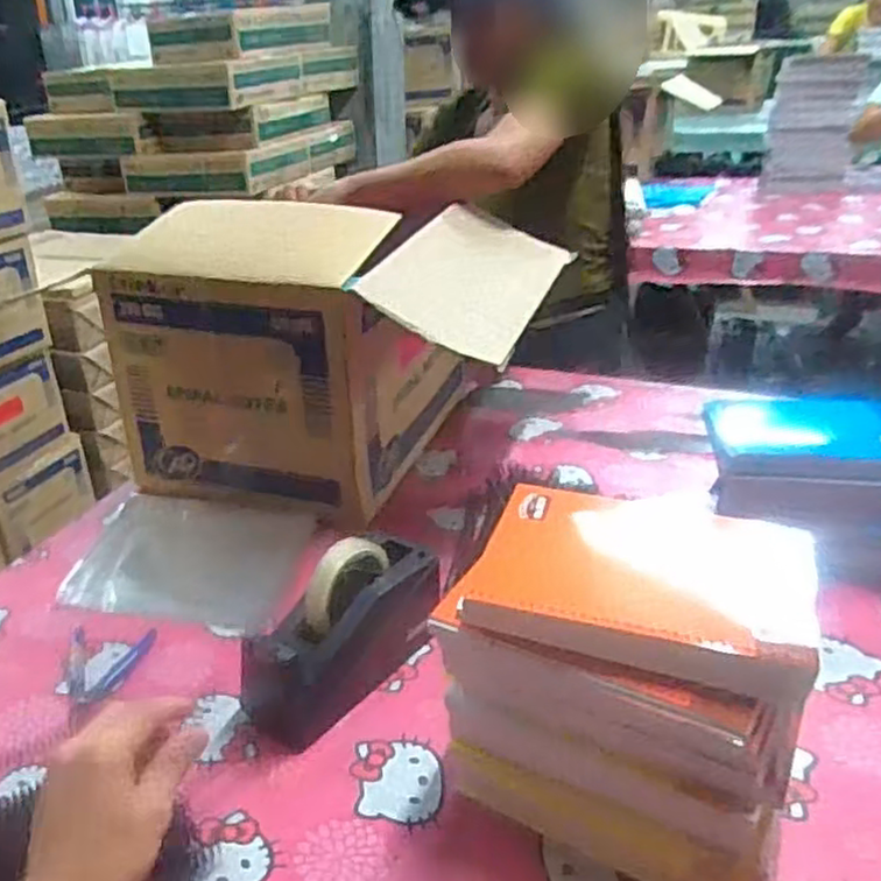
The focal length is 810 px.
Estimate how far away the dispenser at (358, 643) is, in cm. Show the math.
Edges: (248, 719), (438, 559)
Physical span ≈ 22.2 cm
Span in the image = √((438 − 248)² + (719 − 559)²) = 248 px
Depth = focal length × physical span / span in the image = 810 × 22.2 / 248 = 72.5 cm
